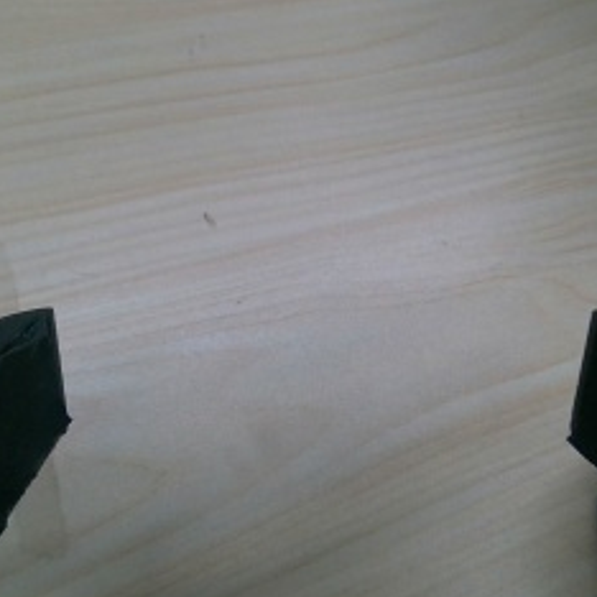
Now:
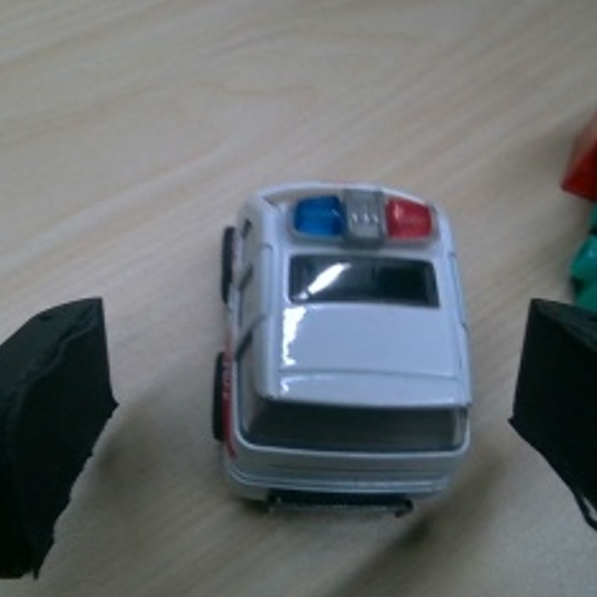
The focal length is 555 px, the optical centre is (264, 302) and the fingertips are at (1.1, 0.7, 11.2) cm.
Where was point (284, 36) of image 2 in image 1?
out of view
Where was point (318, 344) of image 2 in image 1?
out of view
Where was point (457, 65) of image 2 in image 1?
out of view
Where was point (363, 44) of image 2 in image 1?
out of view
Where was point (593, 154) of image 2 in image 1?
out of view
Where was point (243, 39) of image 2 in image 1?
[589, 241]
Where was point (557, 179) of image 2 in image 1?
out of view
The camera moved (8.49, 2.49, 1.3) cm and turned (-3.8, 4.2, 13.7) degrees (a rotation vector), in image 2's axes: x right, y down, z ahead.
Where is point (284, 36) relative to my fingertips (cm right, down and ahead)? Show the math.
Same point in image 1: out of view, so can't triangulate
Estimated depth ≈ 16.1 cm
Right of the camera = (x - centre x) · depth / focal length = (284 - 264) · 16.1 / 555 = 0.6 cm
Down from the camera = (y - centre y) · depth / focal length = (36 - 302) · 16.1 / 555 = -7.7 cm
Offset = (right, down, depth) - fingertips = (0.6, -7.7, 16.1) - (1.1, 0.7, 11.2) = (-0.5, -8.4, 4.9) cm
Between the fingers? no
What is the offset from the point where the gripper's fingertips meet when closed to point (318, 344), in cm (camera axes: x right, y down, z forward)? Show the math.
Same point in image 1: out of view, so can't triangulate
Estimated depth ≈ 8.4 cm
Right of the camera = (x - centre x) · depth / focal length = (318 - 264) · 8.4 / 555 = 0.8 cm
Down from the camera = (y - centre y) · depth / focal length = (344 - 302) · 8.4 / 555 = 0.6 cm
Offset = (right, down, depth) - fingertips = (0.8, 0.6, 8.4) - (1.1, 0.7, 11.2) = (-0.3, -0.1, -2.8) cm
Between the fingers? maybe
